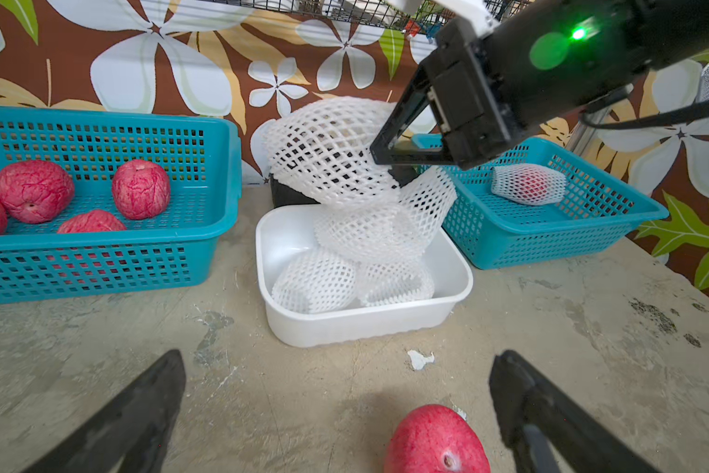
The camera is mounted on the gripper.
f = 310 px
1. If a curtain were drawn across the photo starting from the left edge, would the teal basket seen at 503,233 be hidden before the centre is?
no
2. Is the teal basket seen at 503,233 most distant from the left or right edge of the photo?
left
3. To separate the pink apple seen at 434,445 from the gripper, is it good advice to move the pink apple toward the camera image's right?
yes
